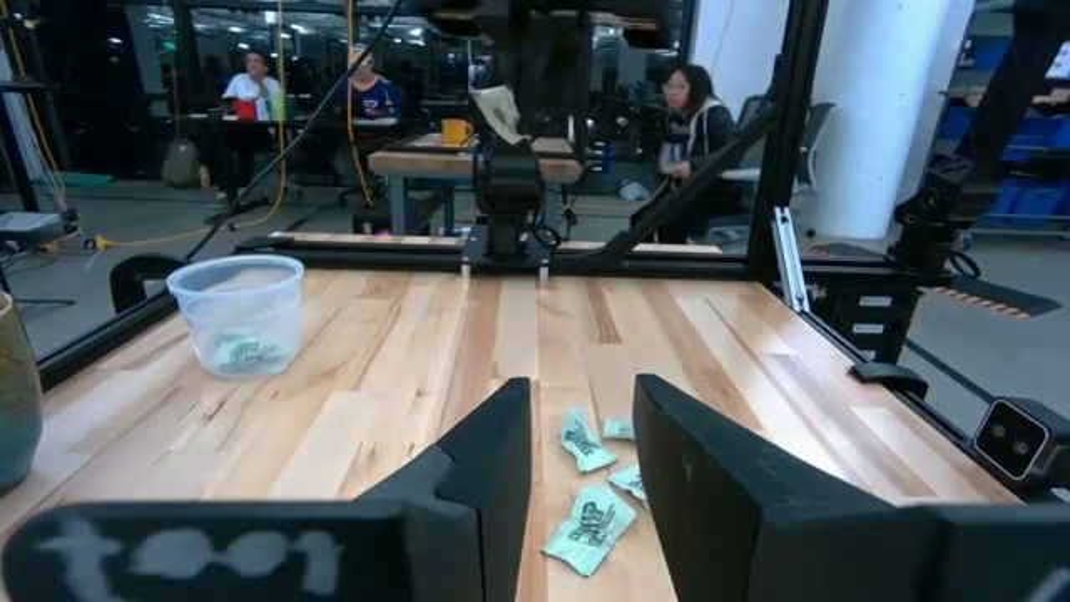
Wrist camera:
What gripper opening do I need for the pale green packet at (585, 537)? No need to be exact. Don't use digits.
Three centimetres.
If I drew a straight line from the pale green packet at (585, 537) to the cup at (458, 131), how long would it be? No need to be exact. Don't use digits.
Two hundred nineteen centimetres.
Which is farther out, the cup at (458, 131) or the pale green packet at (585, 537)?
The cup.
